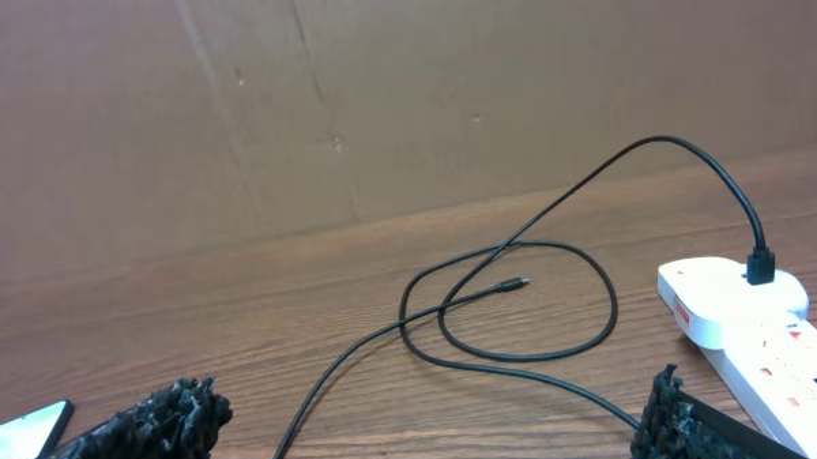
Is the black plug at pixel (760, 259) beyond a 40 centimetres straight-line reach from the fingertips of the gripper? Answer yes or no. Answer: no
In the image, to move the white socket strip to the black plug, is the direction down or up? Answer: up
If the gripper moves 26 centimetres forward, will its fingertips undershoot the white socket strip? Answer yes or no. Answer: no
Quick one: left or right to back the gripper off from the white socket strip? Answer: left
